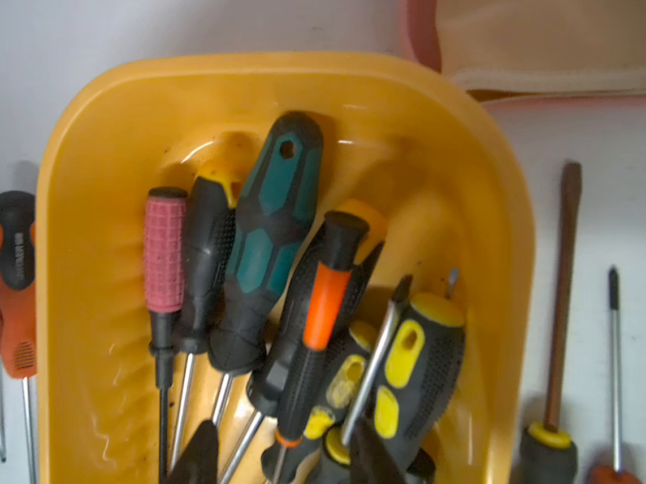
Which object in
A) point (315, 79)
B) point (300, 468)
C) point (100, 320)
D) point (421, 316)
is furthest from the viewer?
point (300, 468)

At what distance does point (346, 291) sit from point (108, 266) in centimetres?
10.3

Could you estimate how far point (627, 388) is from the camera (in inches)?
6.52

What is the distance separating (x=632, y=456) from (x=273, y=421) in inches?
5.80

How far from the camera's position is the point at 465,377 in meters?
0.134

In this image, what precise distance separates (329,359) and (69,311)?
105mm

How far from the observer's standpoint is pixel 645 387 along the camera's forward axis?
0.164 meters

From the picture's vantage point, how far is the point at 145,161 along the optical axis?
0.162 metres

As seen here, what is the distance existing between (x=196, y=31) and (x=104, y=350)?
0.146 m

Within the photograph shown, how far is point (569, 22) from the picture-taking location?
0.141 m

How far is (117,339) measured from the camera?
16.6 cm

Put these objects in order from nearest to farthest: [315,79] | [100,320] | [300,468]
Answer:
[315,79]
[100,320]
[300,468]

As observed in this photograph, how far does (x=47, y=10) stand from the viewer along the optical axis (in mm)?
189

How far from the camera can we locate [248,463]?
0.652 feet

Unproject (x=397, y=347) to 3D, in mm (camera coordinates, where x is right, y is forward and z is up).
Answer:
(25, 139, -34)

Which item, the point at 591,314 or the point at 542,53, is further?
the point at 591,314

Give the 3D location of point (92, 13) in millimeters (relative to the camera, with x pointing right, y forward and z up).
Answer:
(-124, 184, 114)

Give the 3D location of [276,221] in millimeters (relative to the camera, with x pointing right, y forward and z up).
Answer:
(-19, 145, 8)

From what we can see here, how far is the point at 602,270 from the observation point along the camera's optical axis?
0.161m

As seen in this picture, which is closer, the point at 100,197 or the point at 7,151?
the point at 100,197

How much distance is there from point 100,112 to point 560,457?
20.8 cm

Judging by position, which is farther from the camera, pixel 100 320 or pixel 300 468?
pixel 300 468

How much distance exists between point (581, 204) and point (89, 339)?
0.204 metres
